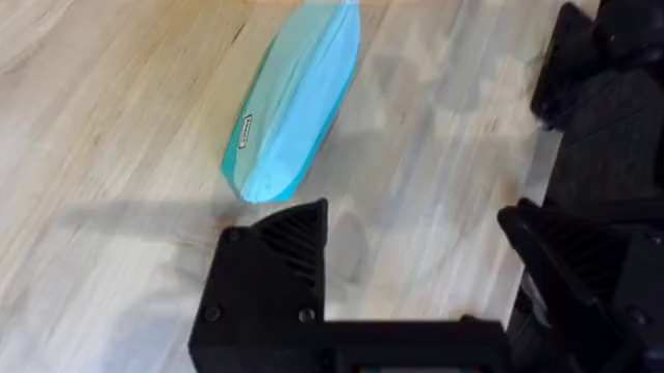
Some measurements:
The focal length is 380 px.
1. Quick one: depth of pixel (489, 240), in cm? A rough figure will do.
48 cm.
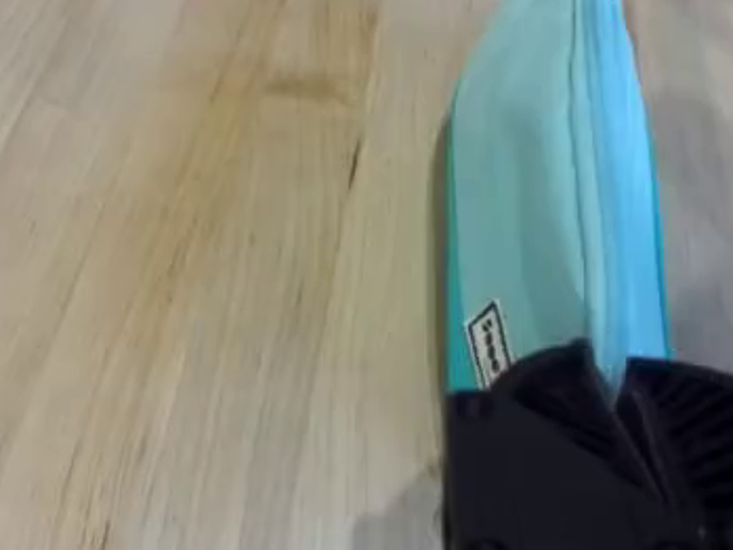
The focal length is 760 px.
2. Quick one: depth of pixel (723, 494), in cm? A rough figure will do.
14 cm.
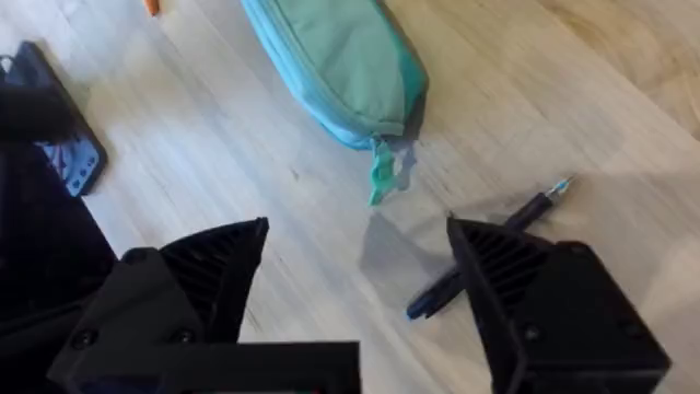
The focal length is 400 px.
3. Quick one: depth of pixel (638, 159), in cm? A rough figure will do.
24 cm.
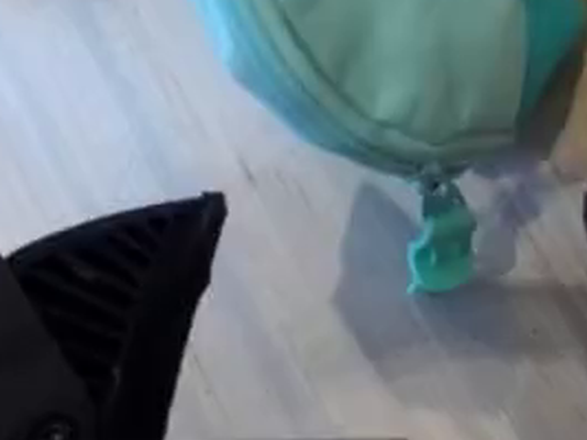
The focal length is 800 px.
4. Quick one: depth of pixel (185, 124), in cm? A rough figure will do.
30 cm.
